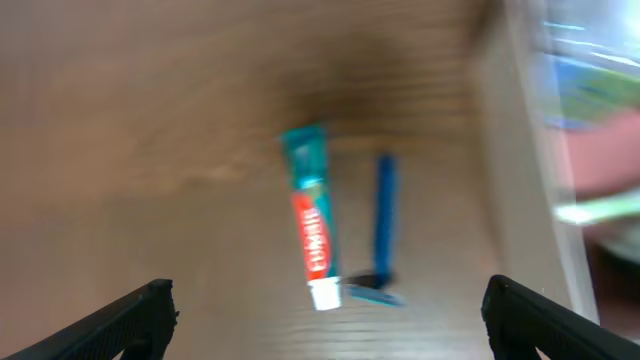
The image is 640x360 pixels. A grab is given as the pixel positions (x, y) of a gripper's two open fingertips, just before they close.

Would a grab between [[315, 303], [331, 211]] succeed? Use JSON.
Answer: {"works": false, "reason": "finger_hits_object"}

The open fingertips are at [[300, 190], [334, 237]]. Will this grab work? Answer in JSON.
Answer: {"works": false, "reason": "too_narrow"}

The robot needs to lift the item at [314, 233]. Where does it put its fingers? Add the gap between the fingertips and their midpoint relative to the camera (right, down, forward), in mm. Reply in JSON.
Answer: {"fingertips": [[289, 216], [346, 209]], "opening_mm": 47, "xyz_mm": [-4, 26, 262]}

